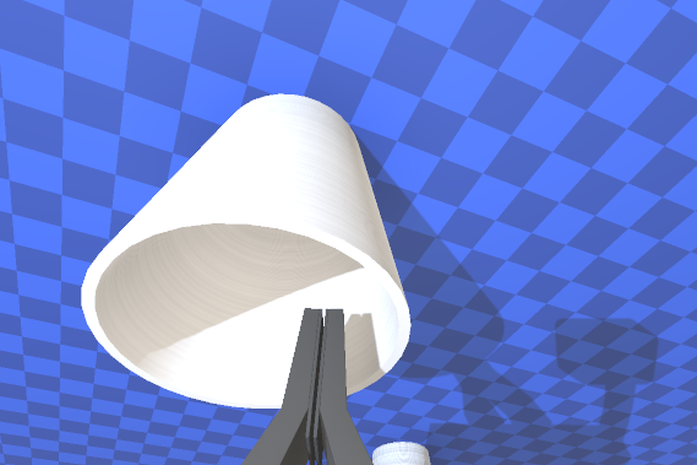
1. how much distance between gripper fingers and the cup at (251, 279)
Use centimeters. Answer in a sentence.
The straight-line distance between the gripper tips and the cup at (251, 279) is 5.0 cm.
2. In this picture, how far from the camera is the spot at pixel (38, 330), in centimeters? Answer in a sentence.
From where the picture was taken, the spot at pixel (38, 330) is about 24.5 cm away.
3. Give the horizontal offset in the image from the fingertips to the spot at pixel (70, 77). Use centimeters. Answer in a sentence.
Lining my fingers up with the spot at pixel (70, 77) takes a sideways move of 9.6 cm left.
